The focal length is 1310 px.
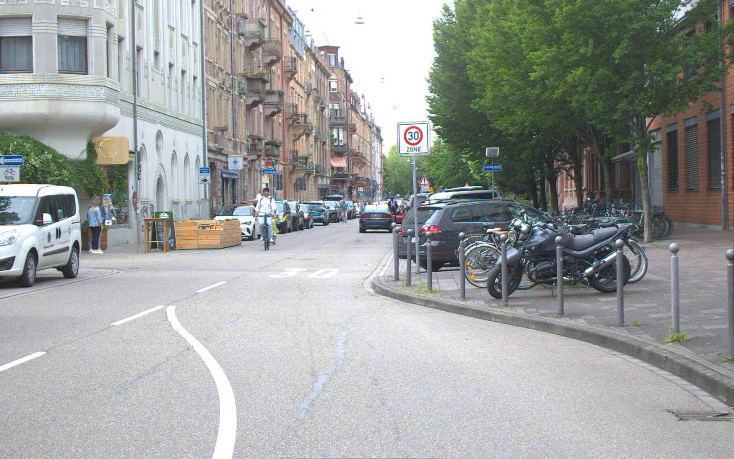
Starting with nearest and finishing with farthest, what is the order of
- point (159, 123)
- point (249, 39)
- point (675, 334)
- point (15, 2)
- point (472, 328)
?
point (675, 334)
point (472, 328)
point (15, 2)
point (159, 123)
point (249, 39)

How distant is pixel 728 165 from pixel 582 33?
909 centimetres

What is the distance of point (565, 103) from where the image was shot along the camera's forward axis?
42494 mm

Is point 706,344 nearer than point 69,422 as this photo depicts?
No

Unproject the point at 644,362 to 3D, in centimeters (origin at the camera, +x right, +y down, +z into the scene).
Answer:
(270, 132, 1266)

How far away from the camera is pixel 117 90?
41288 mm

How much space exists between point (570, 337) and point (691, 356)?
10.0ft

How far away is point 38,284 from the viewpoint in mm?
23271

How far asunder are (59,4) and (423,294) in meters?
23.4

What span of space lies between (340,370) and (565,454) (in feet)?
13.8

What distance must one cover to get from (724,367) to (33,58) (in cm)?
3269

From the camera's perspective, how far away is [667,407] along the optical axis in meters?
9.81

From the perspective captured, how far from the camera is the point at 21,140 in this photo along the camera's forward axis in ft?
131

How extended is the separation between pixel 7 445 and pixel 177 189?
152 ft

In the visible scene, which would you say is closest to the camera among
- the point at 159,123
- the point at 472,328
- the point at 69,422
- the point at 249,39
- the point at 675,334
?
the point at 69,422

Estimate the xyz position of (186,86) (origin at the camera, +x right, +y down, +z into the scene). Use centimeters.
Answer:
(-775, -599, 5707)

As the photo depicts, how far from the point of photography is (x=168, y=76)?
174 feet

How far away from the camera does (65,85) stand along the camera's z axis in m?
40.1

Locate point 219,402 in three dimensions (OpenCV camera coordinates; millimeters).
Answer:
(-1136, 1380, 10254)

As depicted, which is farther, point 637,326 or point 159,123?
point 159,123

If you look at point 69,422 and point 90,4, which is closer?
point 69,422

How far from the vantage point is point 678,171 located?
165ft

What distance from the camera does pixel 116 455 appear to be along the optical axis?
8.05 meters
